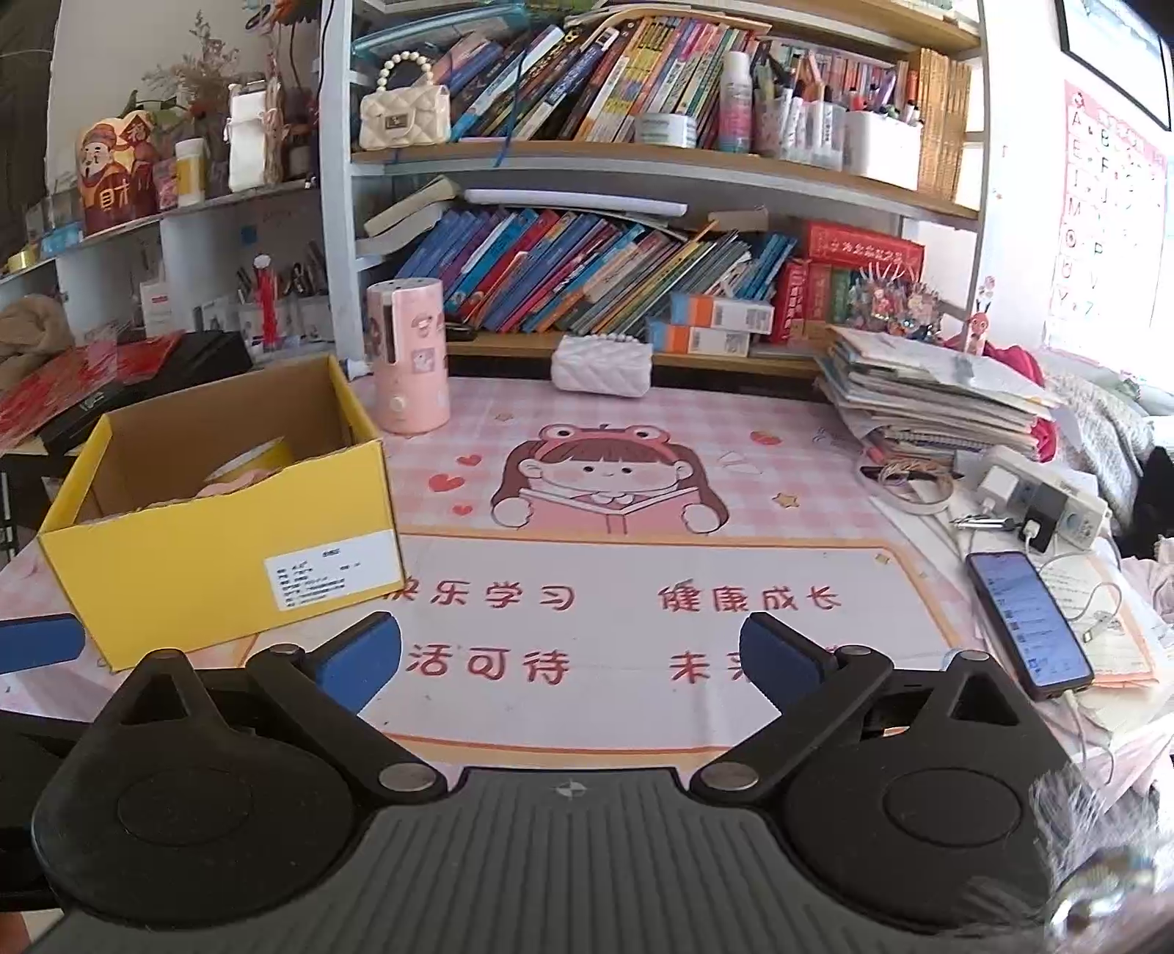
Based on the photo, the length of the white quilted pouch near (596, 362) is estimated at 12.1cm.
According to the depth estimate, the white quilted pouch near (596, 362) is 65.3cm from the camera.
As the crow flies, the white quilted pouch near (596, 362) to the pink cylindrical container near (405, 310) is 24.4cm.
